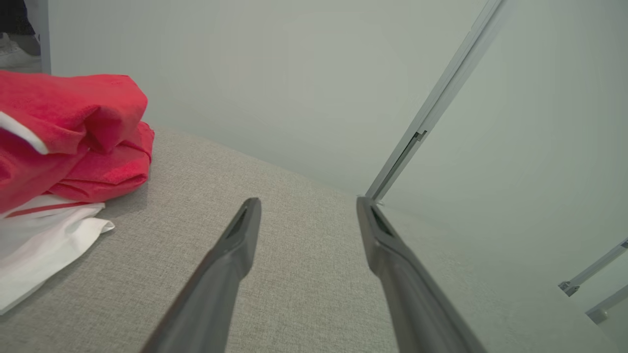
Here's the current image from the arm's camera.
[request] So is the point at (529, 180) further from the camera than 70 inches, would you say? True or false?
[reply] false
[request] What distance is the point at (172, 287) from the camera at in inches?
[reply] ~7.5 inches
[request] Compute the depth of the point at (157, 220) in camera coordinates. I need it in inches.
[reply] ~9.2 inches
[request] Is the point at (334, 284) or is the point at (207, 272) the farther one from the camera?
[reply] the point at (334, 284)
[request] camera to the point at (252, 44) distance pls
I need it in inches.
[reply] ~22.9 inches
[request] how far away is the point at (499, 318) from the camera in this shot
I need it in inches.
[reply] ~12.8 inches
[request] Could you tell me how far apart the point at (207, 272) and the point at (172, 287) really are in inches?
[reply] ~6.1 inches
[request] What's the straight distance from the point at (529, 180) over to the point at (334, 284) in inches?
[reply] ~34.2 inches
